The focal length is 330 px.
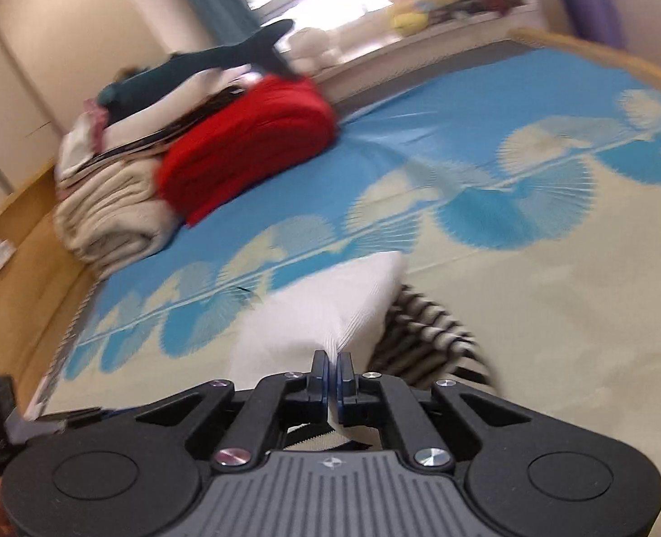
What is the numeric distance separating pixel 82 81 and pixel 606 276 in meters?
2.041

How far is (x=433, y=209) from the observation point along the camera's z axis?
1.708 ft

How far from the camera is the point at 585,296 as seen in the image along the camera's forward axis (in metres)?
0.288

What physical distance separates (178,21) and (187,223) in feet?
3.811

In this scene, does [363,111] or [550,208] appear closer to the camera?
[550,208]

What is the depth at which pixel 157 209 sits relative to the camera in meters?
1.047

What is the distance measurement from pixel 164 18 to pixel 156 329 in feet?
4.816

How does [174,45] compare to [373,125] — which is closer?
[373,125]

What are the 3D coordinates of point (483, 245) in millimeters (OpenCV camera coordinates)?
(204, -32, 417)

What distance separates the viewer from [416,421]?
2.76 inches

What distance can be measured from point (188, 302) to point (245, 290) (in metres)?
0.187

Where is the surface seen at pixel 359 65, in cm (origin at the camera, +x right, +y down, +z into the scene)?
(11.7, -82.3, 118.3)

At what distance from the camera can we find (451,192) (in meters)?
0.528

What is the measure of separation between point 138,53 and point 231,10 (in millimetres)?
662

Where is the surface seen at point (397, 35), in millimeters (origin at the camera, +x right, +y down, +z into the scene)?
(272, -957, 1123)

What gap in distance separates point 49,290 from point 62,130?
964 mm

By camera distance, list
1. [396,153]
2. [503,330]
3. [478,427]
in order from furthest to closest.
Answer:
[396,153] → [503,330] → [478,427]

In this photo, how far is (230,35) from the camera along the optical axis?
1.487m

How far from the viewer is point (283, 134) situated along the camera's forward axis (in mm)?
886

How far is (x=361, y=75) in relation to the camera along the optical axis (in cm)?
121.1

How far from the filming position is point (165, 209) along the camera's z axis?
3.486 feet

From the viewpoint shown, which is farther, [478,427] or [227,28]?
[227,28]

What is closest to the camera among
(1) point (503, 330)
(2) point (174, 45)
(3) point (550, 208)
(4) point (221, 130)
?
(1) point (503, 330)
